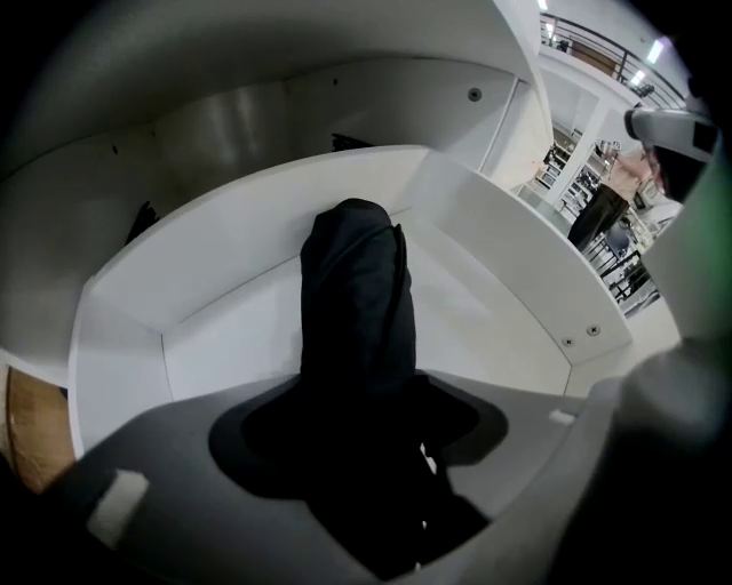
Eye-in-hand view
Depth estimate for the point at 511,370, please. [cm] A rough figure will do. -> About 11cm.
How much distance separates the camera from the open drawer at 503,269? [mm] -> Approximately 147mm.
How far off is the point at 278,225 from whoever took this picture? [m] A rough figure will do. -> Roughly 0.12m from the viewpoint.
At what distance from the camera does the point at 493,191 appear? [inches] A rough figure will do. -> About 5in from the camera.
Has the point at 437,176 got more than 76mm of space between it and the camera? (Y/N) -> Y.
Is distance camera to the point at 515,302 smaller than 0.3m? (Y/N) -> Y.
